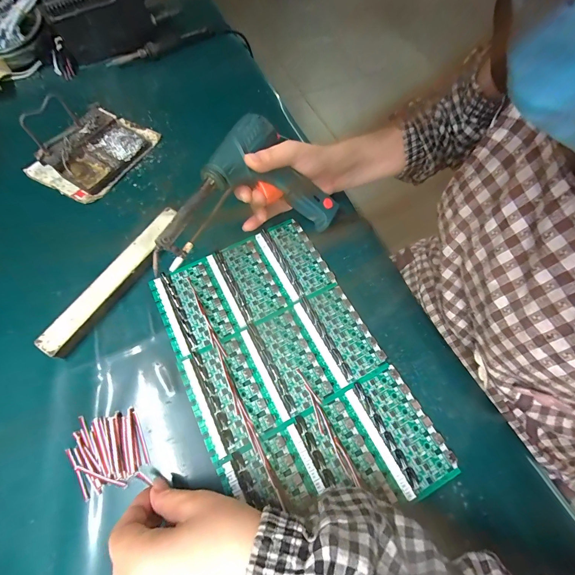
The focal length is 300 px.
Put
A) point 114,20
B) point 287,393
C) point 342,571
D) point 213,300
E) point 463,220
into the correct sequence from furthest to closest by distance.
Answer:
point 114,20 → point 213,300 → point 287,393 → point 463,220 → point 342,571

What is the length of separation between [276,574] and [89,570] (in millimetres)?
181

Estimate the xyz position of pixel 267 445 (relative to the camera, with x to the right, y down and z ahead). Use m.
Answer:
(-0.018, 0.143, 0.275)

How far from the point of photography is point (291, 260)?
1.168 ft

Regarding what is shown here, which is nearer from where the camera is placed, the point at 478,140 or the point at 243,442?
the point at 243,442

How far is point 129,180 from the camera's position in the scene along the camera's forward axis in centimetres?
41.6

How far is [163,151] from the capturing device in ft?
1.43

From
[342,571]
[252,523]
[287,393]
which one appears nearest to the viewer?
[342,571]

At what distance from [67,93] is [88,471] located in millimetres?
550

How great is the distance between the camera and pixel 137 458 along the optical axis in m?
0.27

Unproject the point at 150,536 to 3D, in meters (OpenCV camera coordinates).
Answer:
(-0.084, 0.151, 0.185)

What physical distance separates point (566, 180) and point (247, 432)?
0.30 meters

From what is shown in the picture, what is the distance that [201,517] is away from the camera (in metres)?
0.19

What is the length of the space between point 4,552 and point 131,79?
620 mm

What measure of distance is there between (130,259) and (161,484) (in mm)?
230

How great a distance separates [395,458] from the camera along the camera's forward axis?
0.27 m

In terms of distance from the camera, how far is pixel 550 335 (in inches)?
7.74

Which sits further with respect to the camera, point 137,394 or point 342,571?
point 137,394

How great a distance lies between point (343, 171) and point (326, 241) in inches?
3.39

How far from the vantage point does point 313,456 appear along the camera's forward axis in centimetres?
27.0

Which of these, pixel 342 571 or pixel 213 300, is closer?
pixel 342 571

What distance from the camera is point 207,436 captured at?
278 millimetres

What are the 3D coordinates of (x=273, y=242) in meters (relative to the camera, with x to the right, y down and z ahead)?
(-0.018, -0.055, 0.365)
